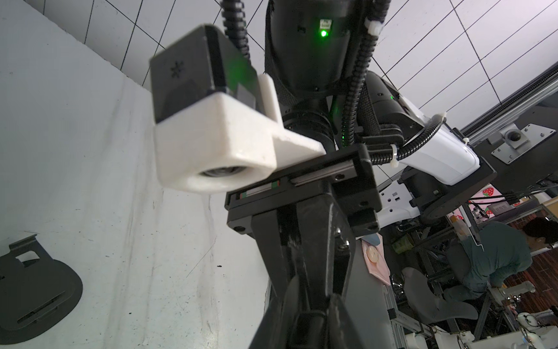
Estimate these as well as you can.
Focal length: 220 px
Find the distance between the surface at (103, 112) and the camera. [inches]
19 in
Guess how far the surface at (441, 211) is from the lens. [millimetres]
339 mm
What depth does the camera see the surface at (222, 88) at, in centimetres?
7 cm
